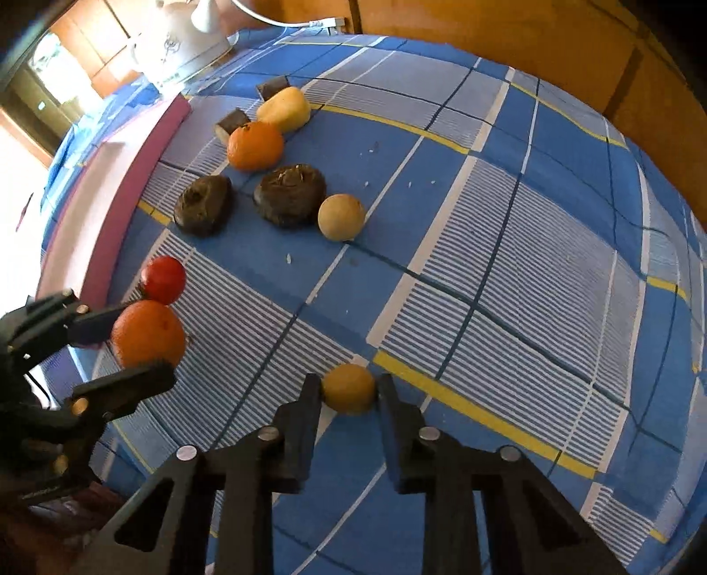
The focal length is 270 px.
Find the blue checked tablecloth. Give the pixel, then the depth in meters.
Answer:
(508, 248), 0.139 meters

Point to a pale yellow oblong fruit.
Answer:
(284, 109)

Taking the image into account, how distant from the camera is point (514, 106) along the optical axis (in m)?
0.17

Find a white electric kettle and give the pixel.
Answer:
[177,44]

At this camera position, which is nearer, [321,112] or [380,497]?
[380,497]

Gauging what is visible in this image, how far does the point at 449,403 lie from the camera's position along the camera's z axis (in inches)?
4.76

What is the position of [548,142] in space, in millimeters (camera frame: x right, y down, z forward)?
(174, -144, 154)

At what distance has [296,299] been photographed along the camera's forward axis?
0.15 meters

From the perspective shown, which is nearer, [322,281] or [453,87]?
[322,281]

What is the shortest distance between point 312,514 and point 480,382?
0.11 meters

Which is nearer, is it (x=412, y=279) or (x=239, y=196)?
(x=412, y=279)

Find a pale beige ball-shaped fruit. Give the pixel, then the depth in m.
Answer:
[341,217], 0.135 m

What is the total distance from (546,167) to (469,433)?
19.9 centimetres

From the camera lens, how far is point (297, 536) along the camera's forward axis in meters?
0.11

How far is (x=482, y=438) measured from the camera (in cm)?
11.3

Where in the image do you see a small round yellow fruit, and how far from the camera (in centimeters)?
[349, 388], 10.8 centimeters

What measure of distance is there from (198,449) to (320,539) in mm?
98

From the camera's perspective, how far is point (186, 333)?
0.15 metres

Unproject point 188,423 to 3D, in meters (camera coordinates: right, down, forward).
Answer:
(-0.096, 0.069, 0.132)

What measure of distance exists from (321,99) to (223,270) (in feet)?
0.59

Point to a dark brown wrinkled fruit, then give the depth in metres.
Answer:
[290,195], 0.141 metres

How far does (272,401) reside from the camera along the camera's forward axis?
0.431 feet

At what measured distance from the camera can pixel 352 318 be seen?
139 mm
